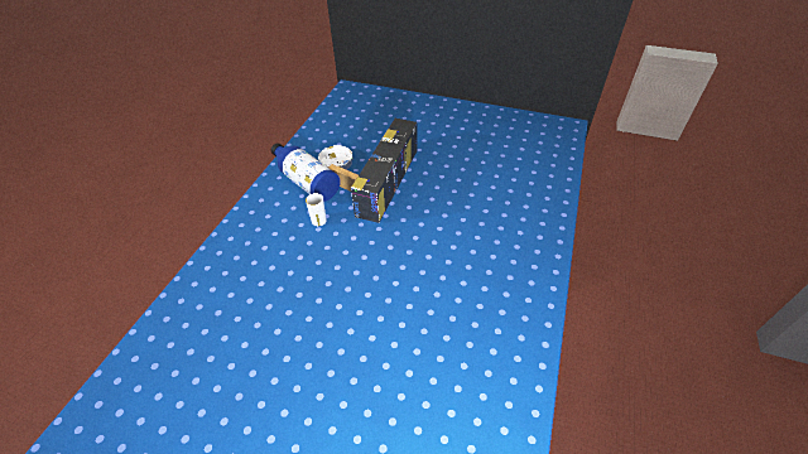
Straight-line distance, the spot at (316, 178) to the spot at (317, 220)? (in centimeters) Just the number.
8.8
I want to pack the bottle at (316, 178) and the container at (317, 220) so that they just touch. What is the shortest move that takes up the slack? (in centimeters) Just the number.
2.4
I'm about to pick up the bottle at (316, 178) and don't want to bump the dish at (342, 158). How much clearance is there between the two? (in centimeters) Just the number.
1.9
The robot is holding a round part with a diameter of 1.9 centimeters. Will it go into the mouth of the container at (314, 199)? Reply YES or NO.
YES
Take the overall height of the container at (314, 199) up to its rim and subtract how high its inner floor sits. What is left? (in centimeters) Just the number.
5.8
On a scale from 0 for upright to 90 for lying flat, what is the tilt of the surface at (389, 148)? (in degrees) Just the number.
90
